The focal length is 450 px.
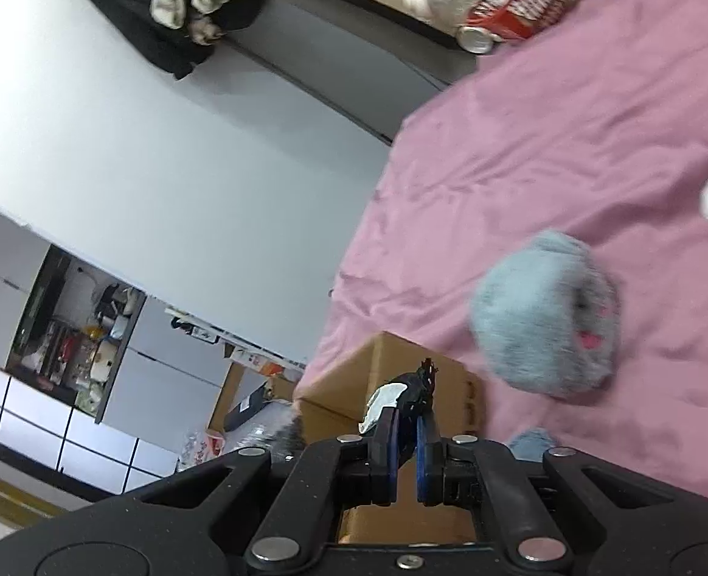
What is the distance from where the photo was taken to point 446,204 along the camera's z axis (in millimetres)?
500

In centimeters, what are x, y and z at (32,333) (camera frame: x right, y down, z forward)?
(-202.5, 24.9, 229.7)

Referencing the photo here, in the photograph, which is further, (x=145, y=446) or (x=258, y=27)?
(x=145, y=446)

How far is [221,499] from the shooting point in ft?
0.23

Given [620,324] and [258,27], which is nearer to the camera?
[620,324]

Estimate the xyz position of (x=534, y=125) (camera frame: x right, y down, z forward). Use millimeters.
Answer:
(178, -167, 412)

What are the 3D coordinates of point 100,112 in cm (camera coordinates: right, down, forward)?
(-87.4, -59.4, 128.4)

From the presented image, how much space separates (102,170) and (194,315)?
0.61m

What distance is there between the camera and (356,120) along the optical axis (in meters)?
1.71

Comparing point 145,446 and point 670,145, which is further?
point 145,446

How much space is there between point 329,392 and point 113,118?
1390mm

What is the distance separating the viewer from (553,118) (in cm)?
38.8

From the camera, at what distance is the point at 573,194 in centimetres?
32.5

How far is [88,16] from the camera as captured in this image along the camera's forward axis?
1.21m

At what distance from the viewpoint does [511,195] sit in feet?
1.31

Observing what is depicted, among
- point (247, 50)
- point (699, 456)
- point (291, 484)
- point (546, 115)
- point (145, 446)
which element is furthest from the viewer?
point (145, 446)

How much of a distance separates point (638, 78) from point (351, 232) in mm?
1431

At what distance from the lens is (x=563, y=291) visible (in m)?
0.22

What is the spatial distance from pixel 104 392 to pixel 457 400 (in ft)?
8.43

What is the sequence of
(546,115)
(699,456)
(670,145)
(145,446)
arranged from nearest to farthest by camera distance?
(699,456) < (670,145) < (546,115) < (145,446)

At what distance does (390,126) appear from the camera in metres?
1.68

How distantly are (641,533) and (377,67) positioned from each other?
60.10 inches

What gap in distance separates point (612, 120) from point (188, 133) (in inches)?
56.54
